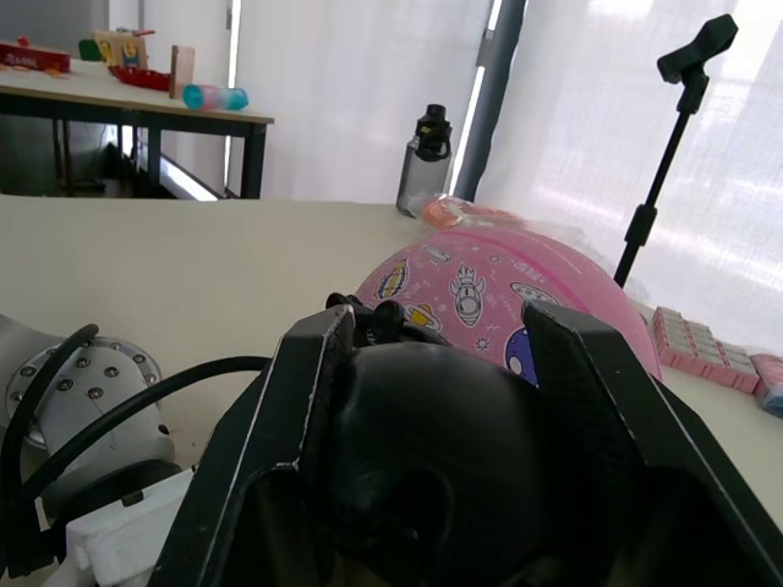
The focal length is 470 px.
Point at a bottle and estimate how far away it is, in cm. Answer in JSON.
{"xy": [428, 152], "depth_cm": 89.4}
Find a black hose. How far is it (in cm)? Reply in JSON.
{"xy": [26, 410], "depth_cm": 18.7}
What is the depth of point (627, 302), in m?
0.22
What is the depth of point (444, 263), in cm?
22.4
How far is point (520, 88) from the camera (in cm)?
101.8
